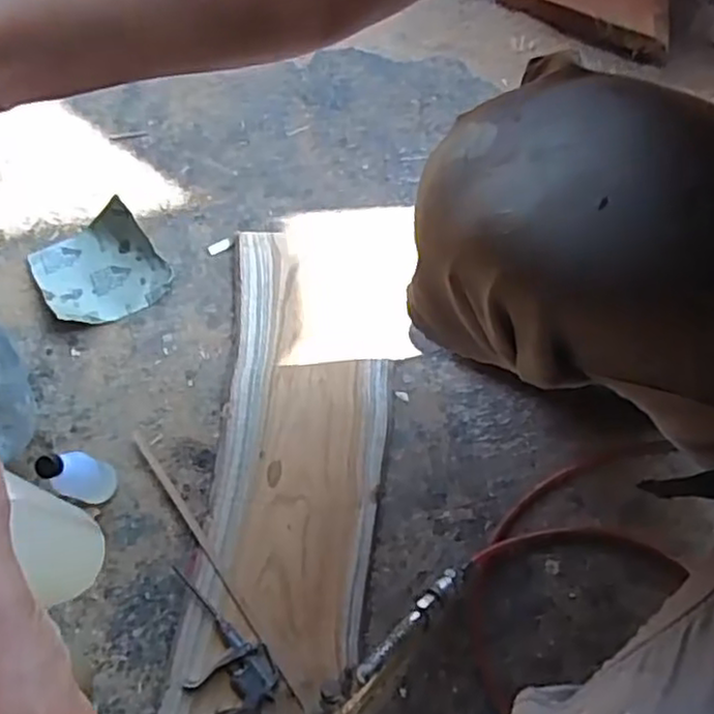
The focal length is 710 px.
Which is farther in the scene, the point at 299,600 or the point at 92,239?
the point at 92,239

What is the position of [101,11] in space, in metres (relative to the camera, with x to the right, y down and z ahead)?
(-0.090, -0.121, 0.246)

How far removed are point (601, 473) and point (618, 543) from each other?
0.07 meters

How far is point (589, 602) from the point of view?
64.9 cm

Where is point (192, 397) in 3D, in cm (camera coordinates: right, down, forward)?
(-17.1, 4.3, 73.4)

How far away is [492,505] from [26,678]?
0.49 m

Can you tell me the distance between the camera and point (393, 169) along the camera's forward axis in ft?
2.63

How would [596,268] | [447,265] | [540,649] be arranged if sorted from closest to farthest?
[596,268] → [447,265] → [540,649]

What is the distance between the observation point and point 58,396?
2.433 ft

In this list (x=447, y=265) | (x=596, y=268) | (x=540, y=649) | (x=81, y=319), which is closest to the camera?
(x=596, y=268)

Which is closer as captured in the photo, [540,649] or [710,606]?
[710,606]

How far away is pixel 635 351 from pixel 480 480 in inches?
15.63

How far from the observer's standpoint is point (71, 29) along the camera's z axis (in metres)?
0.24

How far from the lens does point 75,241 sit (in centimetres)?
79.9

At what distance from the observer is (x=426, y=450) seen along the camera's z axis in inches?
27.60

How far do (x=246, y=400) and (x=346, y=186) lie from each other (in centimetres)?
27.2

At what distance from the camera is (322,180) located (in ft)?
2.65

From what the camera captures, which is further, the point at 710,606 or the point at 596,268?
the point at 710,606

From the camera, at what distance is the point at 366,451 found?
69.6 centimetres

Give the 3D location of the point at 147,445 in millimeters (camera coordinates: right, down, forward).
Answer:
(-214, 90, 720)

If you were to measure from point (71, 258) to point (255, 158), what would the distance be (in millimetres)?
237

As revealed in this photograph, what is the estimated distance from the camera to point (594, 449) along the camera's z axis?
686 millimetres

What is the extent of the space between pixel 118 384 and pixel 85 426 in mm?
54
